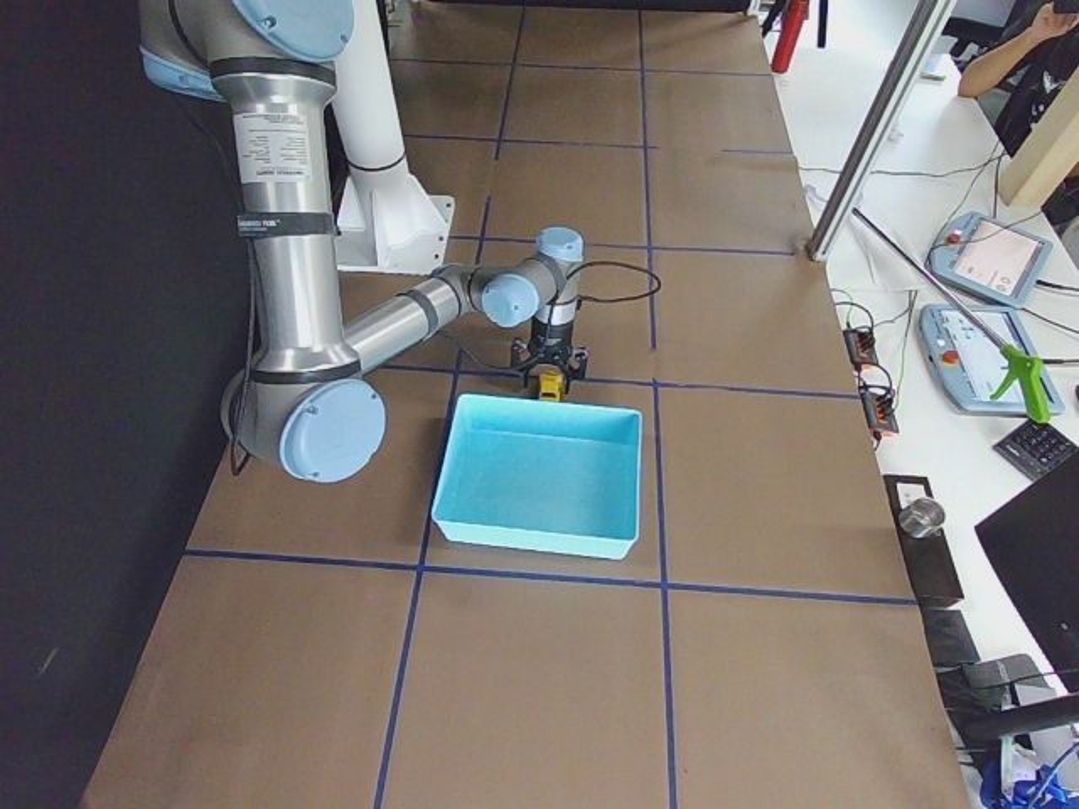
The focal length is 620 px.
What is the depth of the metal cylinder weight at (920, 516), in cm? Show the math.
Actual span ~ 7.9 cm
Edges: (897, 516), (943, 516)
Span in pixels = 943 - 897 = 46 px
Distance = focal length * actual span / span in pixels = 620 * 7.9 / 46 = 106.5 cm
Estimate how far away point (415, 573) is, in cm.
102.0
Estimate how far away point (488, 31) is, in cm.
206.6
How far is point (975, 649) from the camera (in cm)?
102.7
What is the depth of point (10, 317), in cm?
75.6
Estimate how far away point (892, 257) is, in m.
1.559
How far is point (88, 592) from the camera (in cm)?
96.4
